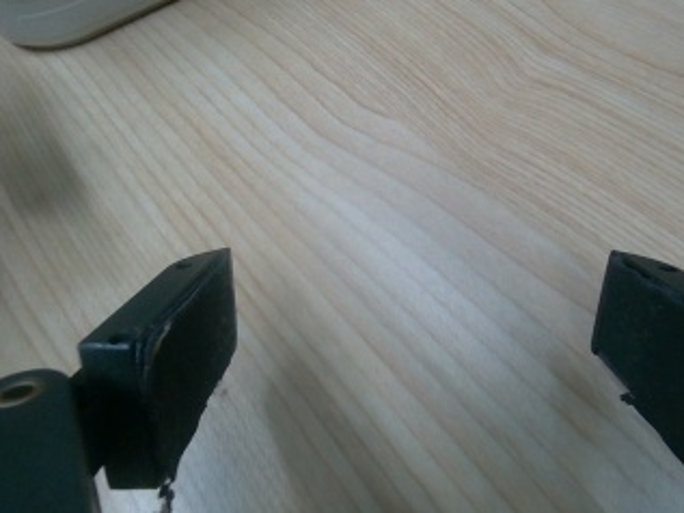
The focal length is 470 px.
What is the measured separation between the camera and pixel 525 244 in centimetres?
12.4

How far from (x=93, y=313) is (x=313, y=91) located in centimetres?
10.0

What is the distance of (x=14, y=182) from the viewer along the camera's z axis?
0.16 metres

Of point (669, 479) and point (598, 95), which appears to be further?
point (598, 95)

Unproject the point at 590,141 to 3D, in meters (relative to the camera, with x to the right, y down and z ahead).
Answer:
(0.077, -0.036, 0.140)

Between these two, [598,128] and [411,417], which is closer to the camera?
[411,417]

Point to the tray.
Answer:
(63, 18)

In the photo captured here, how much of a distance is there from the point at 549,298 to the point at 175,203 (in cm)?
11.0

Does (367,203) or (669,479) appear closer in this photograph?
(669,479)

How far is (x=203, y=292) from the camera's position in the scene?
82 millimetres

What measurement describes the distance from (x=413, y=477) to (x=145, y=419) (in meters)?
0.06

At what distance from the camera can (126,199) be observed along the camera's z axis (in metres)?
0.15

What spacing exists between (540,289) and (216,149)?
0.11 metres

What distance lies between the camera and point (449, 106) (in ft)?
0.51

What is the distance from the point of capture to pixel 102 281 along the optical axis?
13.4 cm

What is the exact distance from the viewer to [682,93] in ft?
0.48

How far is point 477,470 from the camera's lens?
0.10 m

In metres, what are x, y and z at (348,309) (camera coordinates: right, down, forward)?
(0.002, 0.014, 0.121)
